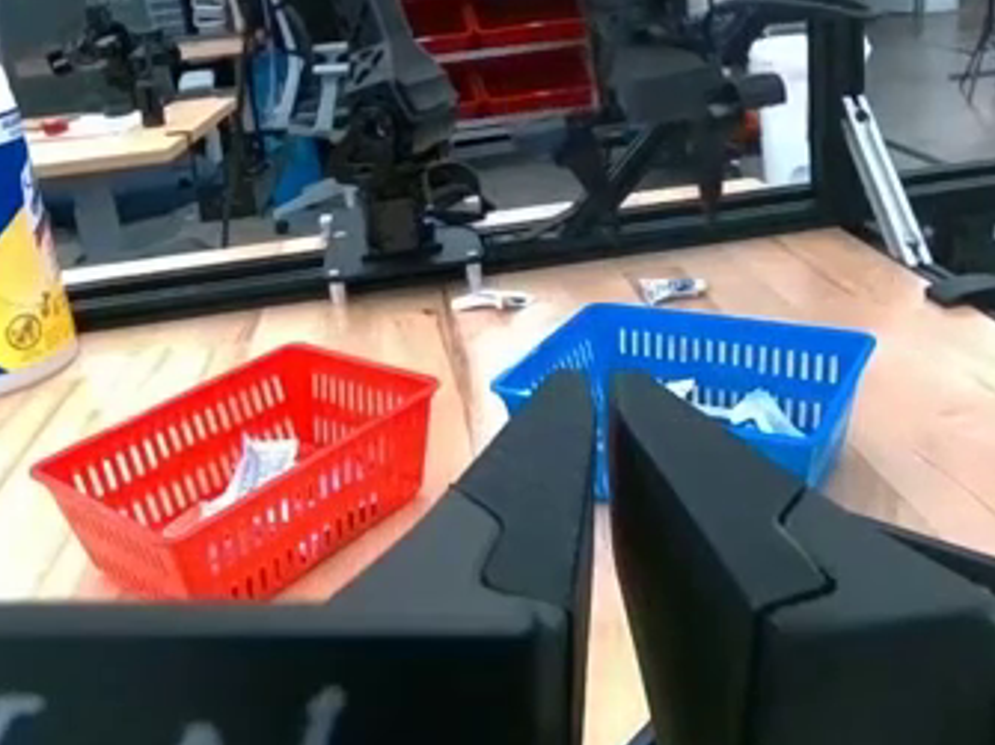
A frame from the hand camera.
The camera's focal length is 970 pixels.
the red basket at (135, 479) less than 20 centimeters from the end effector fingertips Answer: Nope.
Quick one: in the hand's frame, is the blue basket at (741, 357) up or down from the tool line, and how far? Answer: Down 16.1 centimeters.
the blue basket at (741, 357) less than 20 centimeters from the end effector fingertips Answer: Nope.
